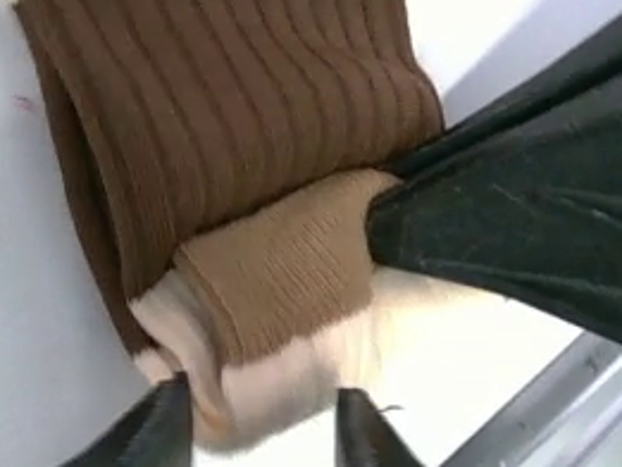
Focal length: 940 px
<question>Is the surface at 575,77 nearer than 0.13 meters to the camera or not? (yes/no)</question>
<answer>no</answer>
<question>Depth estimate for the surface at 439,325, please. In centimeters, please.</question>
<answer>The camera is 21.1 centimeters from the surface at 439,325.</answer>
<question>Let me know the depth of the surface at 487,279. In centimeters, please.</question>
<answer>About 18.1 centimeters from the camera.</answer>
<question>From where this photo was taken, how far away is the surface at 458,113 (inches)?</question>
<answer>Roughly 8.5 inches.</answer>
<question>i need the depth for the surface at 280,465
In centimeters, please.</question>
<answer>Estimated at 19.9 centimeters.</answer>
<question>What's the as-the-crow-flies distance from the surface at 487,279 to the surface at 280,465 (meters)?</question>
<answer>Best guess: 0.061 meters.</answer>
